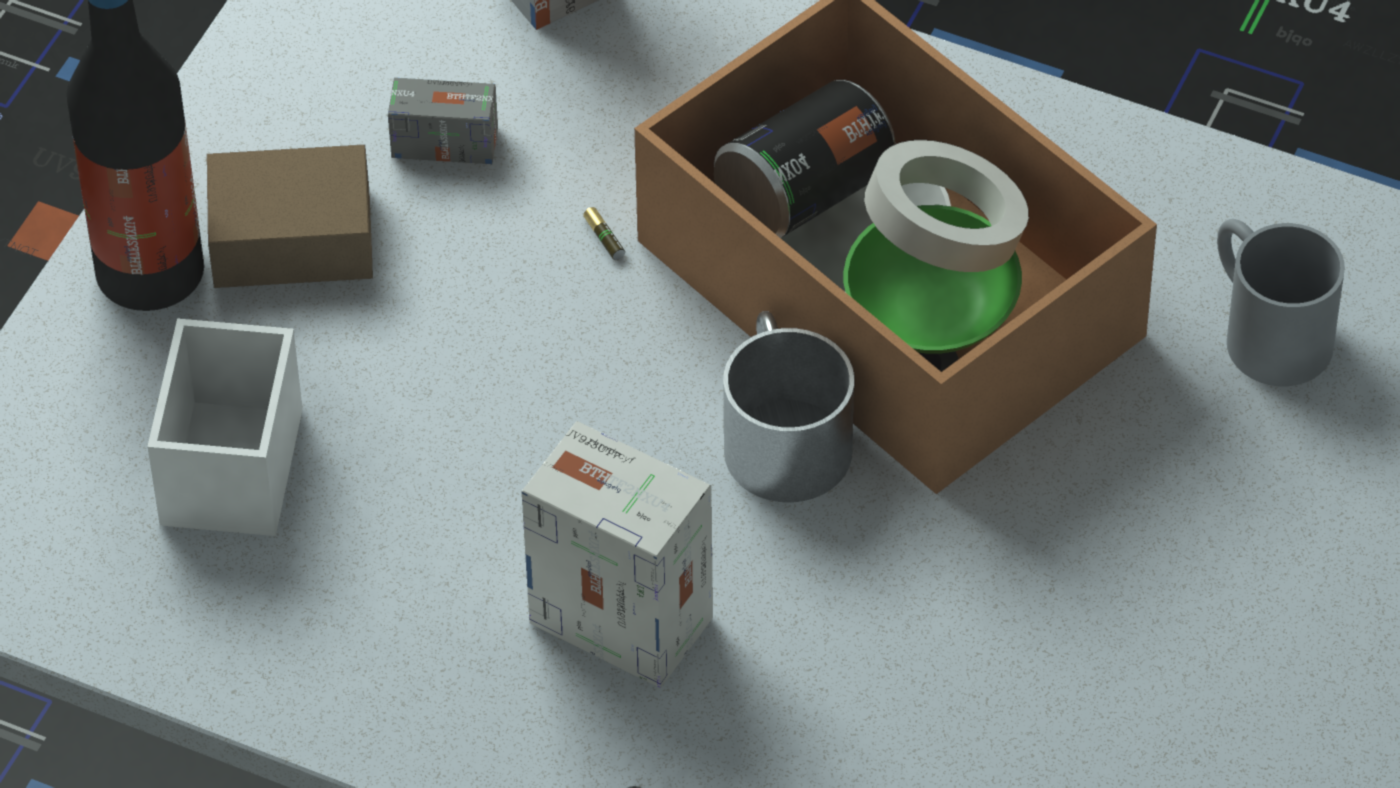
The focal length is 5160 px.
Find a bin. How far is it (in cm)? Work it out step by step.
Pixel: (225, 427)
Edge pixels: (215, 530), (234, 324)
Size in pixels = sqrt((234 - 215)**2 + (530 - 324)**2) = 207 px
Actual size ~ 13.8 cm
Depth = focal length * actual size / size in pixels = 5160 * 13.8 / 207 = 344.0 cm
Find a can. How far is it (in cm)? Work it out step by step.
Pixel: (806, 156)
Edge pixels: (736, 201), (883, 111)
Size in pixels = sqrt((883 - 736)**2 + (201 - 111)**2) = 172 px
Actual size ~ 12.0 cm
Depth = focal length * actual size / size in pixels = 5160 * 12.0 / 172 = 360.0 cm
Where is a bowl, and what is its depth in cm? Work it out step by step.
Pixel: (929, 290)
Edge pixels: (844, 277), (1011, 310)
Size in pixels = sqrt((1011 - 844)**2 + (310 - 277)**2) = 170 px
Actual size ~ 11.5 cm
Depth = focal length * actual size / size in pixels = 5160 * 11.5 / 170 = 349.1 cm
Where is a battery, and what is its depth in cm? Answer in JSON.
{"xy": [604, 233], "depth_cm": 358.7}
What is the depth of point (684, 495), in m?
3.276
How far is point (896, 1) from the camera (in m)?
4.934
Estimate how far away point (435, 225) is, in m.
3.606
